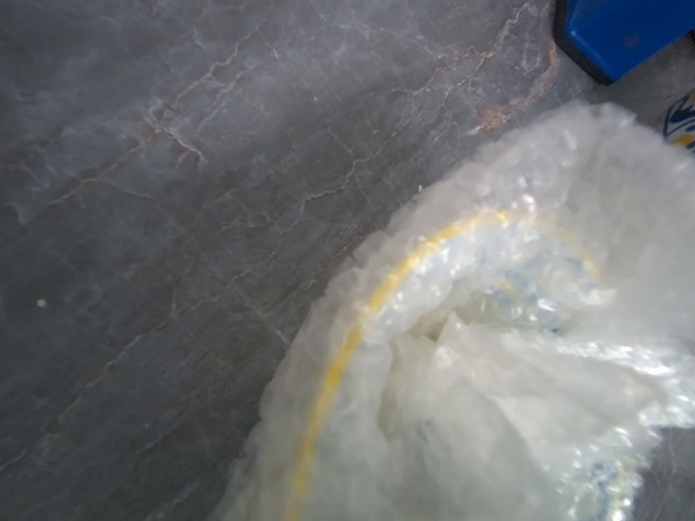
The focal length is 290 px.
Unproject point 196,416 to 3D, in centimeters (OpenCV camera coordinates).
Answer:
(-4.8, 4.7, 9.4)

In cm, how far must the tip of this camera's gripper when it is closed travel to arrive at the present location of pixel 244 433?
3.7

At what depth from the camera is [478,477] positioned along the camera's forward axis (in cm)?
10.0

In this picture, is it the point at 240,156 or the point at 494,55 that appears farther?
the point at 494,55

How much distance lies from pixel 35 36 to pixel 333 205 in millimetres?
97

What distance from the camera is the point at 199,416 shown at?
0.094m

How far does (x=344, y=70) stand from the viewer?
4.84 inches

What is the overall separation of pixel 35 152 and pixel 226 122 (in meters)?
0.052

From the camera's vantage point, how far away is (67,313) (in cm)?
8.3

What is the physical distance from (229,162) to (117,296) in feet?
0.172

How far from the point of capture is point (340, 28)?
0.405 ft

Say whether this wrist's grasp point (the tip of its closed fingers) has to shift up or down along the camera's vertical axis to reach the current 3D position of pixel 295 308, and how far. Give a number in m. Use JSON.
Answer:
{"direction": "up", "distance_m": 0.035}

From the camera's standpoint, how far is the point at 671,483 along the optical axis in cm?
21.4

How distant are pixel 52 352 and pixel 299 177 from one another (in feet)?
0.290

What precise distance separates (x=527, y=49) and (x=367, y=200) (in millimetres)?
146

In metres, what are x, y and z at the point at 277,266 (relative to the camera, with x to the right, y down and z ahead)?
(-0.025, 0.002, 0.107)

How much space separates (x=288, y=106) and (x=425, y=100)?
0.222 feet

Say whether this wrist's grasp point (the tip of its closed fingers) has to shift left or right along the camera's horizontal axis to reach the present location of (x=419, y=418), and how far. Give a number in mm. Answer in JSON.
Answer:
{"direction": "right", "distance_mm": 23}

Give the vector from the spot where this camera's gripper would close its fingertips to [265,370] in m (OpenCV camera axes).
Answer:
(-0.031, -0.015, 0.008)

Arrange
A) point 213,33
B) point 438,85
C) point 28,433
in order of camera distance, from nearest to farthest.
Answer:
point 28,433
point 213,33
point 438,85

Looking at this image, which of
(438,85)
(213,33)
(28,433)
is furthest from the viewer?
(438,85)

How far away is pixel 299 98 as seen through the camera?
0.114m

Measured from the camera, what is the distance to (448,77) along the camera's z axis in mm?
147

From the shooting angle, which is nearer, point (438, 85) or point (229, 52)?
point (229, 52)

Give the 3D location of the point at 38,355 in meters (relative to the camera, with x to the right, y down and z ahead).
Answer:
(-0.084, 0.024, 0.080)

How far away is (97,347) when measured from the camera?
85 mm

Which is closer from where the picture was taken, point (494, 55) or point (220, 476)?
point (220, 476)
